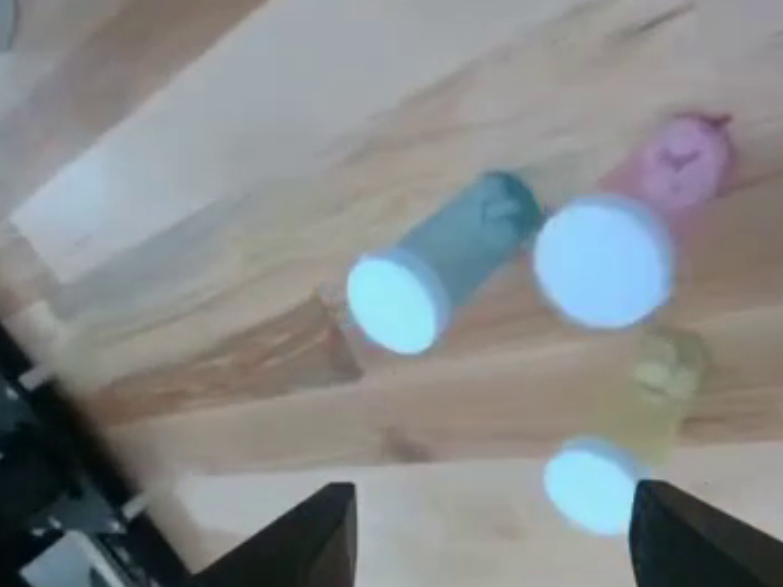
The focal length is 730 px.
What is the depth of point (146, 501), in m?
0.505
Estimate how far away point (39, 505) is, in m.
0.478
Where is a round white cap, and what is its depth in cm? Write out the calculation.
Position in the image: (398, 295)
Edge pixels: (358, 261), (435, 339)
Apparent span = √((435 - 358)² + (339 - 261)²) = 110 px
Physical span ≈ 2.5 cm
Distance from the camera = focal length × physical span / apparent span = 730 × 2.5 / 110 = 16.6 cm
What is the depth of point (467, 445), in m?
0.287
